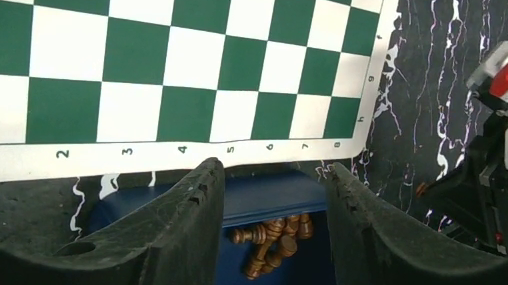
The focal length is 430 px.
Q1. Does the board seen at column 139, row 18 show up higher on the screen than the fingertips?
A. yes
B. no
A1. A.

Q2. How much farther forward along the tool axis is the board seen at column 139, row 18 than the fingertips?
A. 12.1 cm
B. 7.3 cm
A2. A.

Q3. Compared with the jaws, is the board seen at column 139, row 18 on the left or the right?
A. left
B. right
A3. A.

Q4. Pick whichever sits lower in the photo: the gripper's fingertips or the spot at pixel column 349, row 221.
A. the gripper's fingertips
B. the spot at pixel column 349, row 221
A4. B.

